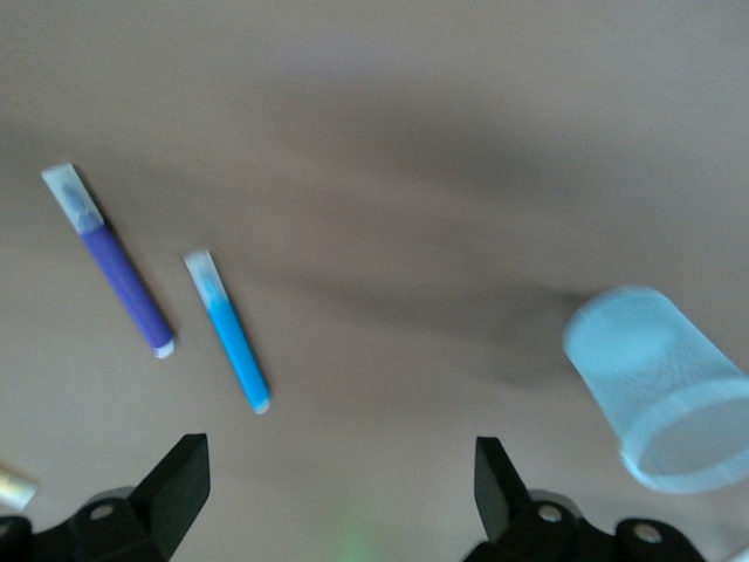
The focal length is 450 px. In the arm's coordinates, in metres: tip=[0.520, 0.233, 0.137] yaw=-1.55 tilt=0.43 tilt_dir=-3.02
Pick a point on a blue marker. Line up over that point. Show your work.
Blue marker: at (199, 260)
Where the gripper would land: (345, 258)
Offset right in the image ≈ -0.091 m
Offset up in the image ≈ 0.004 m
Image right, in the arm's axes = (cos(yaw), sin(yaw)) = (cos(-1.55), sin(-1.55)) = (0.021, -1.000)
Image up, in the arm's axes = (-sin(yaw), cos(yaw)) = (1.000, 0.021)
Move = offset right × image right + offset up × image up = -0.091 × (0.021, -1.000) + 0.004 × (1.000, 0.021) = (0.002, 0.091) m
Target = tip + move = (0.520, 0.233) + (0.002, 0.091) = (0.522, 0.324) m
Distance to move = √(0.002² + 0.091²) = 0.091 m
Lined up to begin with (within 0.02 m)? 0.091 ≥ 0.02, so no
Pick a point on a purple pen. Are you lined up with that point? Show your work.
Purple pen: at (68, 190)
Where the gripper would land: (345, 258)
Offset right in the image ≈ -0.151 m
Offset up in the image ≈ 0.053 m
Image right, in the arm's axes = (cos(yaw), sin(yaw)) = (cos(-1.55), sin(-1.55)) = (0.021, -1.000)
Image up, in the arm's axes = (-sin(yaw), cos(yaw)) = (1.000, 0.021)
Move = offset right × image right + offset up × image up = -0.151 × (0.021, -1.000) + 0.053 × (1.000, 0.021) = (0.050, 0.152) m
Target = tip + move = (0.520, 0.233) + (0.050, 0.152) = (0.570, 0.385) m
Distance to move = √(0.050² + 0.152²) = 0.160 m
Lined up (within 0.02 m)? 0.160 ≥ 0.02, so no
